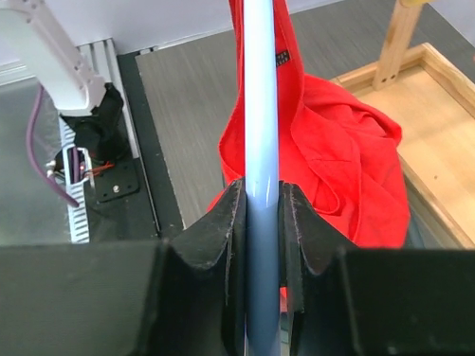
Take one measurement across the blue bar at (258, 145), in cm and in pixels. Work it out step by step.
Actual size ≈ 1.0 cm
Opposite edges: (245, 145), (277, 145)
Apparent size = 277 - 245 = 32 px
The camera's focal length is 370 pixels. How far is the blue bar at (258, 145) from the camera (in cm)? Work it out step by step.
Depth = focal length * actual size / apparent size = 370 * 1.0 / 32 = 11.6 cm
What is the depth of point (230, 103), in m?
0.731
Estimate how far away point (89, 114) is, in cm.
52.7
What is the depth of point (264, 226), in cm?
11.6
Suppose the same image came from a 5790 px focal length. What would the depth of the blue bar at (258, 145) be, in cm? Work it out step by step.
Depth = focal length * actual size / apparent size = 5790 * 1.0 / 32 = 180.9 cm
